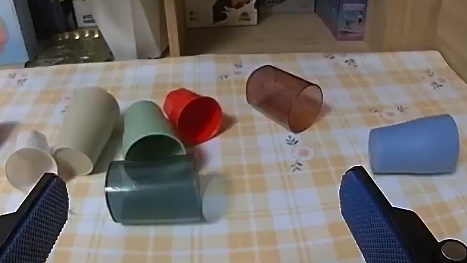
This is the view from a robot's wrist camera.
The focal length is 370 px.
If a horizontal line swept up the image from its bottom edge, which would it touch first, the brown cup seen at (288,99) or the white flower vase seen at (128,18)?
the brown cup
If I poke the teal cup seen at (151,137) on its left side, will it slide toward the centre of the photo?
yes
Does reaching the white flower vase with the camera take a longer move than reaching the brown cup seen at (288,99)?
yes
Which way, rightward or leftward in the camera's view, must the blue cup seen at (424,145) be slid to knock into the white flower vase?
leftward
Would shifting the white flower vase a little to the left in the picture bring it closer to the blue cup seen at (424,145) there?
no
